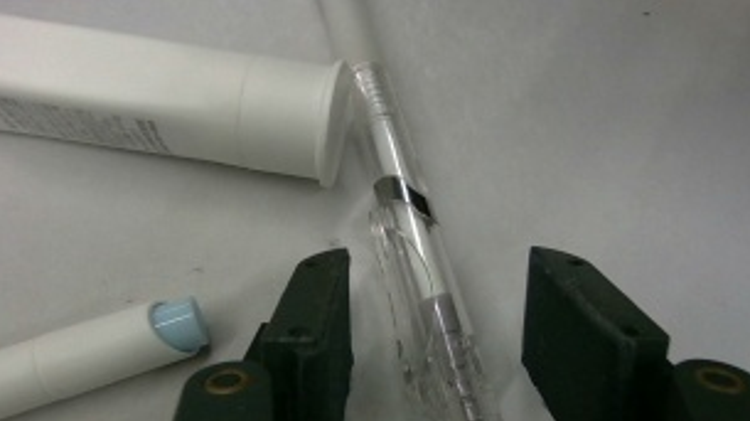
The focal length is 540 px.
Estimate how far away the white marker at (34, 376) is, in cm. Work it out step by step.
Real size ≈ 1.2 cm
Edges: (23, 343), (44, 404)
Size in pixels = √((44 - 23)² + (404 - 343)²) = 65 px
Distance from the camera = focal length · real size / size in pixels = 540 · 1.2 / 65 = 10.0 cm
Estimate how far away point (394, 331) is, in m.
0.12
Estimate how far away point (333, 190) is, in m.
0.13
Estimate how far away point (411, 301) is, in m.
0.11
